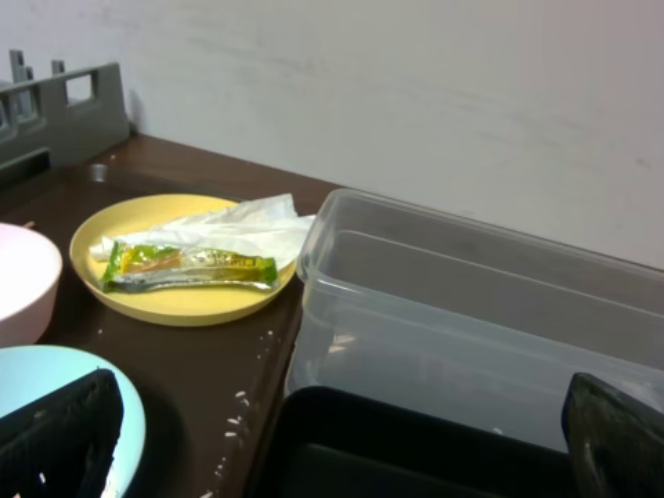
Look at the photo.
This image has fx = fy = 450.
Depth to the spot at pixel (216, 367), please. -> 30.8 cm.
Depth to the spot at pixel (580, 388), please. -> 9.0 cm.
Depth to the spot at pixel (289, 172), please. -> 62.1 cm.
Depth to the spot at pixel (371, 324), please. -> 25.1 cm.
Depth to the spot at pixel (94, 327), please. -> 31.6 cm.
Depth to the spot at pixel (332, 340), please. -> 26.7 cm.
